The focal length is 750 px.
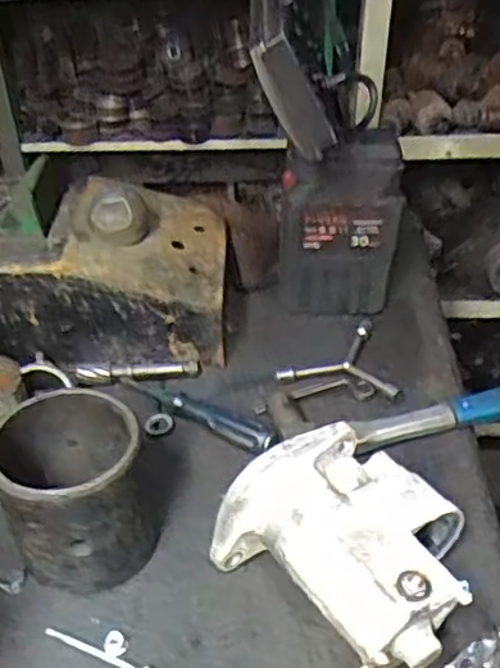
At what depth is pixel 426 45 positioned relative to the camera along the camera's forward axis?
1.460m

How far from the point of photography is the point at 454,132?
4.372 ft

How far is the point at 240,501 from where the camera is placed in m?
0.511

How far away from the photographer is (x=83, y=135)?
1573mm

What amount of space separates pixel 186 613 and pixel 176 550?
2.34 inches

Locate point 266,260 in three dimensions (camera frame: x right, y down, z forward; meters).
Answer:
(0.016, -0.073, 0.849)

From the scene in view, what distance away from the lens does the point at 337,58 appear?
126.4 centimetres

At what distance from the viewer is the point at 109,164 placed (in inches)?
64.48

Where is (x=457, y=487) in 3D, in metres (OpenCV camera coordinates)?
(0.175, 0.133, 0.628)

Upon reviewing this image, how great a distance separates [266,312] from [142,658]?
43.2 cm

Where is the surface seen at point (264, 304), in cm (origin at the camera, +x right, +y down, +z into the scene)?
(1.5, -2.6, 84.5)

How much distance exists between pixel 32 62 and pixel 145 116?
24.9 cm

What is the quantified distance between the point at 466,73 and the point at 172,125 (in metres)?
0.554

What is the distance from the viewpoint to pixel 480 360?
5.423 feet

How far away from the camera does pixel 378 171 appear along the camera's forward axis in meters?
0.739

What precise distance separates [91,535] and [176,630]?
3.78 inches

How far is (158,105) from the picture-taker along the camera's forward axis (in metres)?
1.588

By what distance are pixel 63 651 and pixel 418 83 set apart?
3.900ft
